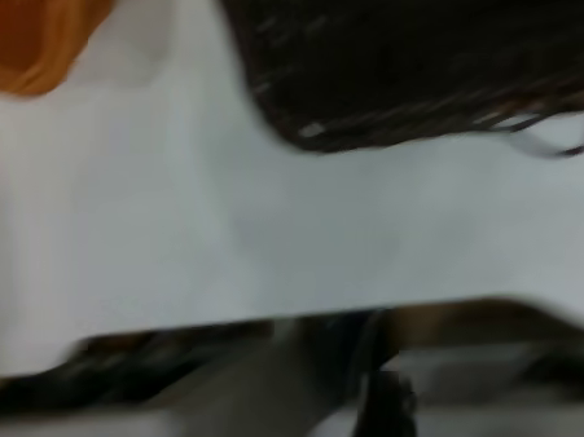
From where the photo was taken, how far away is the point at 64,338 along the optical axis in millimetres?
602

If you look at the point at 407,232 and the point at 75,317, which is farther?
the point at 75,317

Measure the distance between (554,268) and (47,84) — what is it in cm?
31.6

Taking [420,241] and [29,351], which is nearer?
[420,241]

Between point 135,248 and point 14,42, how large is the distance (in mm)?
154

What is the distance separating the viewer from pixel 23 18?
0.52 metres

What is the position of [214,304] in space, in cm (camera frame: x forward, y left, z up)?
(51.8, 5.1, -5.7)

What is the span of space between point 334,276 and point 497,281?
98 mm

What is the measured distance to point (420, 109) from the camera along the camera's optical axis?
1.118 feet

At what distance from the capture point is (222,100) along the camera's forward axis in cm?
47.8

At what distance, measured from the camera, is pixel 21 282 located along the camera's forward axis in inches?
24.14

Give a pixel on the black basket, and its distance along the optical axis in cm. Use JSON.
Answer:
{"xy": [457, 13], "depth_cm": 39.0}

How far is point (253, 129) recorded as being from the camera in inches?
18.58

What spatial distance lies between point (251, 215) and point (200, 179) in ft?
0.14

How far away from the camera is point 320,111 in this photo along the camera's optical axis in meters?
0.37

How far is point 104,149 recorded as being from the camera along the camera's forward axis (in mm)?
537

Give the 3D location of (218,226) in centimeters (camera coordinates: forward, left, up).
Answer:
(50.1, 4.7, -0.5)
